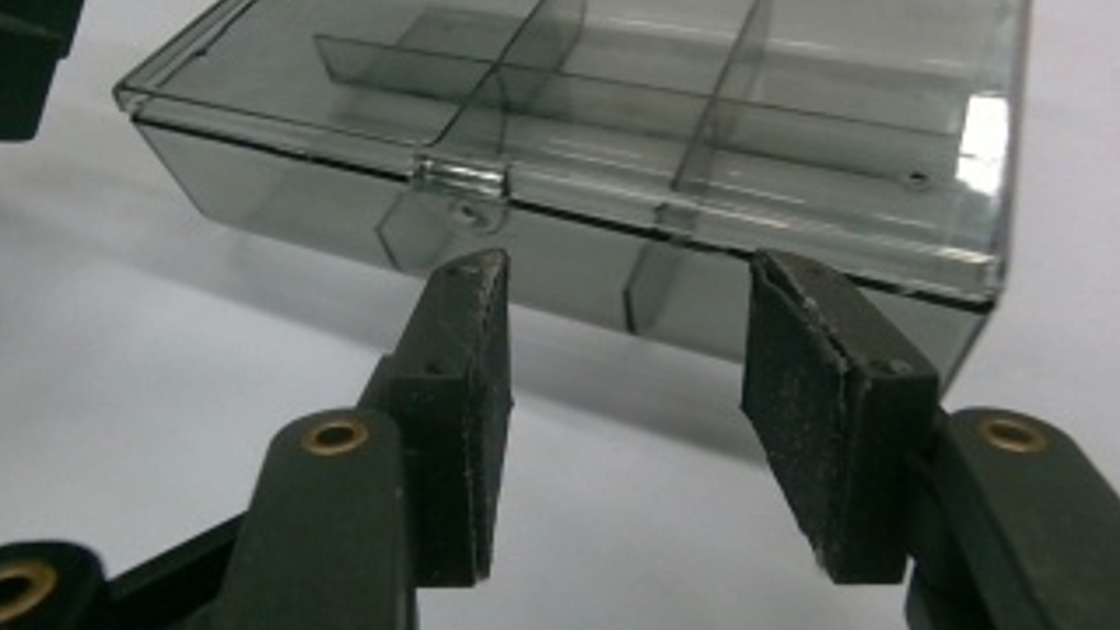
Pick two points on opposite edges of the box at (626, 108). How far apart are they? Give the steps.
Real size ≈ 18.5 cm
Endpoints: (133, 70), (1012, 138)
Size in the image = √((1012 - 133)² + (138 - 70)²) = 882 px
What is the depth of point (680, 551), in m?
0.139
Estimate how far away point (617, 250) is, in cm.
13.6
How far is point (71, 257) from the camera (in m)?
0.207
